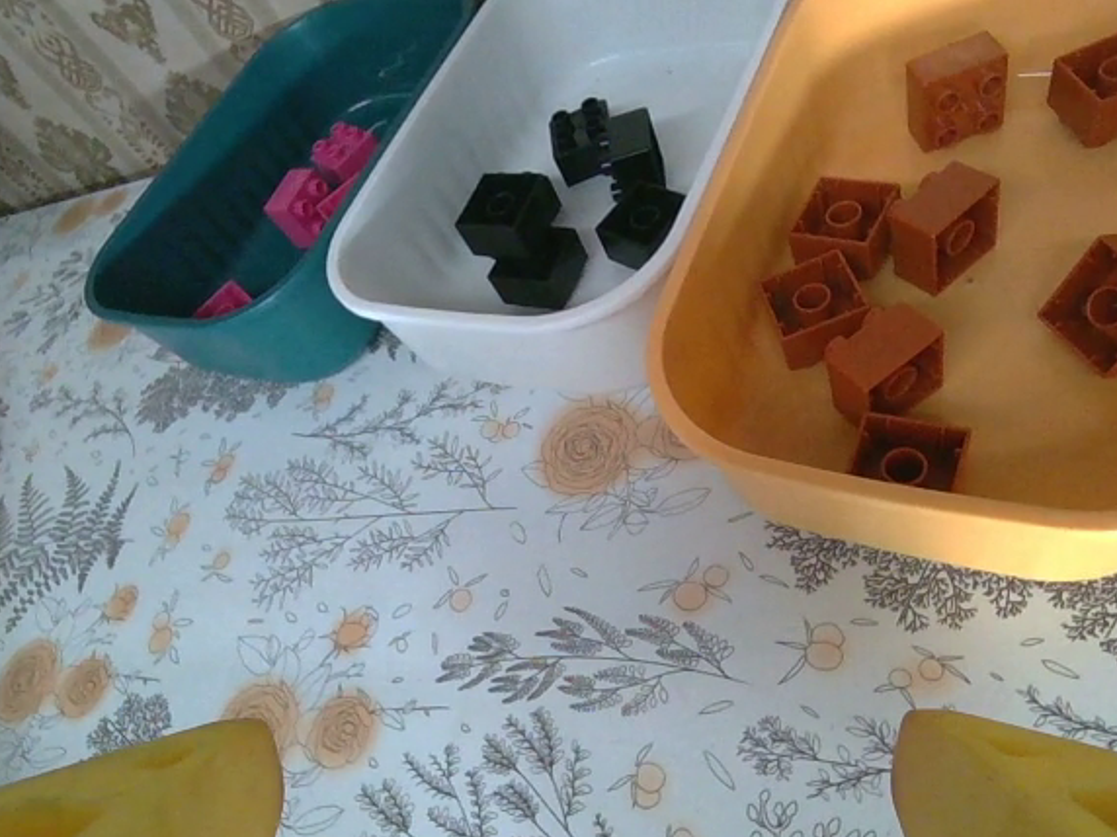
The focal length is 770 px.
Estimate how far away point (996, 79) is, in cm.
29.1
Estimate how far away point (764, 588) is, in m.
0.254
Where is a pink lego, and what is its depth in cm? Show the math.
Location: (291, 205)
Edges: (279, 228), (324, 182)
Size in the image = √((324 − 279)² + (228 − 182)²) = 64 px
Actual size ≈ 3.7 cm
Depth = focal length × actual size / size in the image = 770 × 3.7 / 64 = 44.5 cm
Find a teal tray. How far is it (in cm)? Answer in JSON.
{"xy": [358, 59], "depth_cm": 47.5}
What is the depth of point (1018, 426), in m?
0.245
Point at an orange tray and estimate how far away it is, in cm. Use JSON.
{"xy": [1076, 484], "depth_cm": 22.9}
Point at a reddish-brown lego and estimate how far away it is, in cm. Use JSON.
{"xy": [1116, 84], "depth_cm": 27.3}
